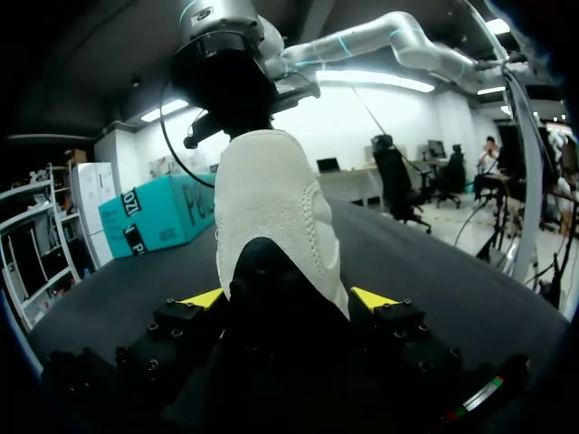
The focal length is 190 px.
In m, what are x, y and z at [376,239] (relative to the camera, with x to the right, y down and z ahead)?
(0.113, 0.023, 0.231)

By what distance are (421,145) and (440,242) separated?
4.401 metres

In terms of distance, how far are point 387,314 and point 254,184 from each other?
0.263ft

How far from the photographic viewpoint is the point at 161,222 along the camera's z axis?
35.5 cm

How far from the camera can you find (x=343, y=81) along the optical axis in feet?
9.229

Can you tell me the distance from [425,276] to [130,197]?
0.537 m

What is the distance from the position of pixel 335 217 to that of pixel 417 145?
4225 mm

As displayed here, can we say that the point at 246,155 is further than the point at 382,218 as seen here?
No

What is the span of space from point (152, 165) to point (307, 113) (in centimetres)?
304.9

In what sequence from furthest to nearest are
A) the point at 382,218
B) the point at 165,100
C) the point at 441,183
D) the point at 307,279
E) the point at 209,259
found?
1. the point at 441,183
2. the point at 165,100
3. the point at 382,218
4. the point at 209,259
5. the point at 307,279

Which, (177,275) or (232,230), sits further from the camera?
(177,275)

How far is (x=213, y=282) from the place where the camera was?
201 mm

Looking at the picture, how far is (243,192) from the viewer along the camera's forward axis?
83mm

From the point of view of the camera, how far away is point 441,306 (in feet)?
0.306

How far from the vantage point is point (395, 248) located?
197 mm

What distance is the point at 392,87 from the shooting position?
9.491ft

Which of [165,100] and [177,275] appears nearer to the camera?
[177,275]

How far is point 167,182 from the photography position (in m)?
0.334

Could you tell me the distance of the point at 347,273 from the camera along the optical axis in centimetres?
17.2

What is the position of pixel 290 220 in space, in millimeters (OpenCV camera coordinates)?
(0, -1, 82)

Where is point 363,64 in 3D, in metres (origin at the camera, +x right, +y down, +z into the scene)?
(1.248, -2.681, 2.252)

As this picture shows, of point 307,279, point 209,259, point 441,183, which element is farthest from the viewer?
point 441,183

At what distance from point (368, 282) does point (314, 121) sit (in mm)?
3353
